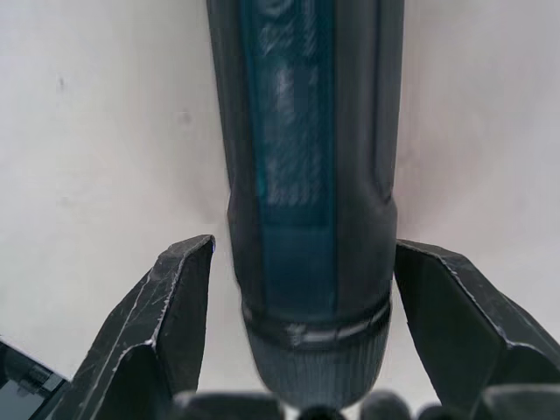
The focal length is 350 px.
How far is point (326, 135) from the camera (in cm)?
6.2
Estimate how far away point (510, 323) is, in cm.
6.1
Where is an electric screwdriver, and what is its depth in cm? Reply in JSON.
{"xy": [308, 69], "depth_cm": 6.0}
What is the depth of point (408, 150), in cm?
8.6
